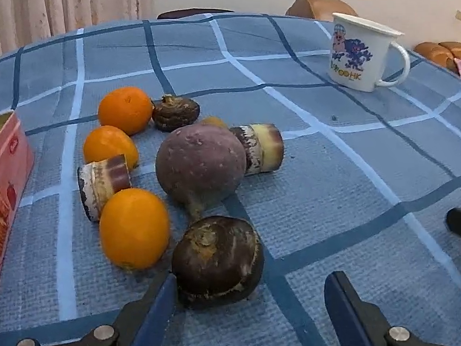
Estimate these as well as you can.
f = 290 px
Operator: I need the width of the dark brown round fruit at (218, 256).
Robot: 4.0cm
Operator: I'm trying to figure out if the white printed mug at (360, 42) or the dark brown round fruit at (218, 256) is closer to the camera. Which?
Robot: the dark brown round fruit
